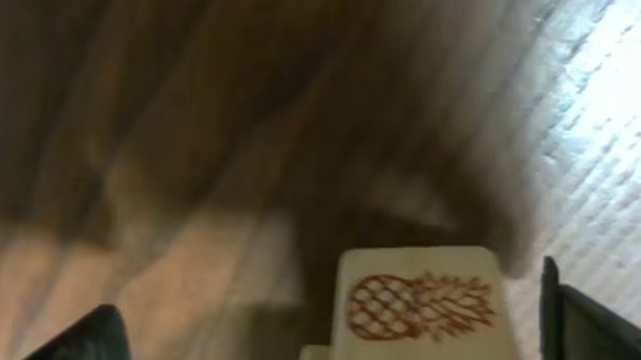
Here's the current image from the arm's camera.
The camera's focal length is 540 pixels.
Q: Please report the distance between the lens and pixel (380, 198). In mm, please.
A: Roughly 99 mm from the viewpoint.
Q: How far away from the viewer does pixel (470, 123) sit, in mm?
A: 89 mm from the camera.
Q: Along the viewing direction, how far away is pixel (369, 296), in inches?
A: 3.7 in or so.
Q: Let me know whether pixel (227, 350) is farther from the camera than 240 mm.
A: no
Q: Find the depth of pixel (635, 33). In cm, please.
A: 7.9 cm or so.
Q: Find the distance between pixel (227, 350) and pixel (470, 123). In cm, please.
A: Roughly 7.7 cm in a straight line.
